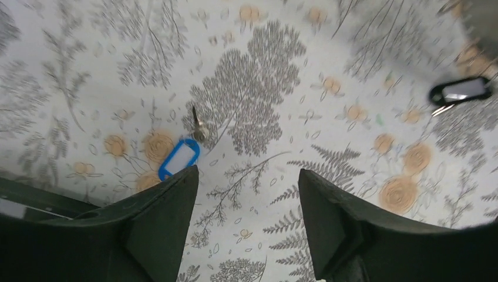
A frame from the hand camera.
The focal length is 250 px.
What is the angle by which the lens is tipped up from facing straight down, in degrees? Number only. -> 9
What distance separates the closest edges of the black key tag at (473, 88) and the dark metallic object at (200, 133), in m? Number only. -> 0.213
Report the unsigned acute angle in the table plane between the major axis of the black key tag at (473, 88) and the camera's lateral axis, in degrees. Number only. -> 10
